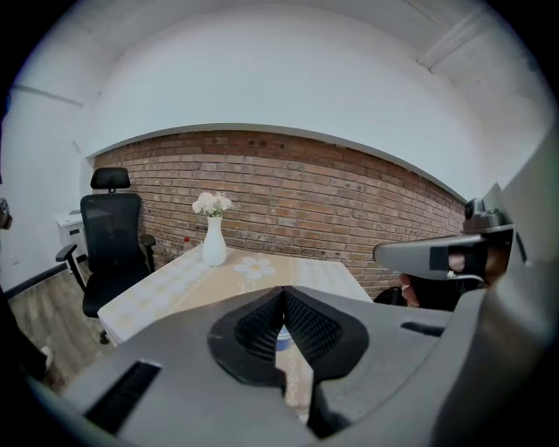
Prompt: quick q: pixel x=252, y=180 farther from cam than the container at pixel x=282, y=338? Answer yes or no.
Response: yes

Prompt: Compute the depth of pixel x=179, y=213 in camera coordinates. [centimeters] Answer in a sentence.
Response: It's 82.7 centimeters away.

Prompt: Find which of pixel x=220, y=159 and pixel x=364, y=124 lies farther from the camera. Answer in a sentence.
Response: It's pixel x=220, y=159.

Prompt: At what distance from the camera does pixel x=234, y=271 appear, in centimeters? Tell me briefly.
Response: 49.2 centimeters from the camera.

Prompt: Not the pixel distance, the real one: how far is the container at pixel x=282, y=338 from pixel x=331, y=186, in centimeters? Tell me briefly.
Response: 79.9 centimeters

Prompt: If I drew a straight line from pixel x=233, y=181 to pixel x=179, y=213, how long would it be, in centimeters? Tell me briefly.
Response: Best guess: 48.5 centimeters.

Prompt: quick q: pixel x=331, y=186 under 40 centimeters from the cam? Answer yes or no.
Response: no

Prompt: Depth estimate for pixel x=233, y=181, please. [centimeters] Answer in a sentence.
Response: It's about 78.3 centimeters away.

